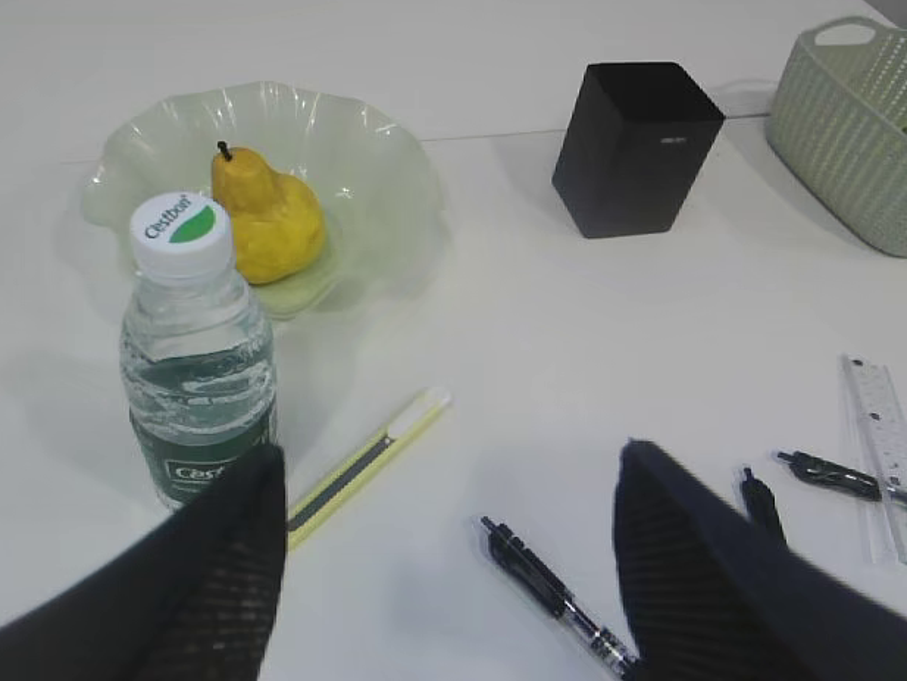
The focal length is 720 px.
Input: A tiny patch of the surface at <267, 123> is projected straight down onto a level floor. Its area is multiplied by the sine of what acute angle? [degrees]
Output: 39
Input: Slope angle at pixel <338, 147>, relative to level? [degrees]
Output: 54
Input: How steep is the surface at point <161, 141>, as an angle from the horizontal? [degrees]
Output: 53
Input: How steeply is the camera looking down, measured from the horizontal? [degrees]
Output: 50
